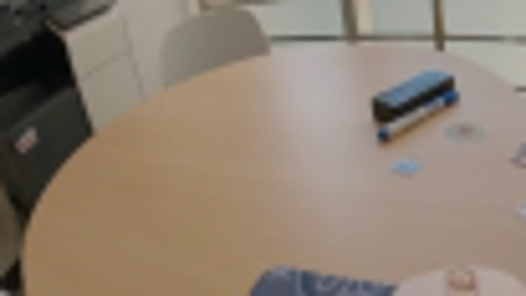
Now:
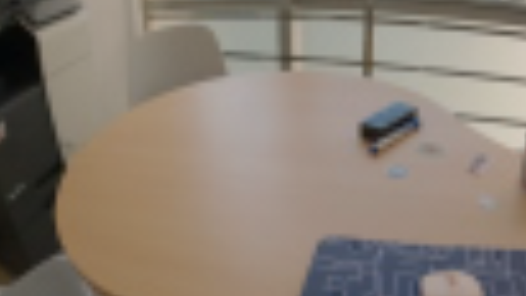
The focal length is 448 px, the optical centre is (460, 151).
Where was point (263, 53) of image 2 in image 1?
[328, 33]
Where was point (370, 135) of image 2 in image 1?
[382, 115]
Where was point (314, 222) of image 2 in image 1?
[277, 242]
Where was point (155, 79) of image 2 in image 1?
[190, 69]
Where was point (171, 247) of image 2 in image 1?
[108, 271]
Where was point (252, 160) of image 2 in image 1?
[233, 156]
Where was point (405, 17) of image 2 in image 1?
out of view
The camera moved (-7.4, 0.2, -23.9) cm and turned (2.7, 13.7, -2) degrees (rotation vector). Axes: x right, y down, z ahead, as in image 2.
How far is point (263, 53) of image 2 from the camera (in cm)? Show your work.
Match in image 1: (328, 33)
Lens distortion: too large to triangulate
Depth ≈ 205.9 cm
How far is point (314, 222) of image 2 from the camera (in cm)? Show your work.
Match in image 1: (277, 242)
Lens distortion: too large to triangulate
Depth ≈ 57.6 cm
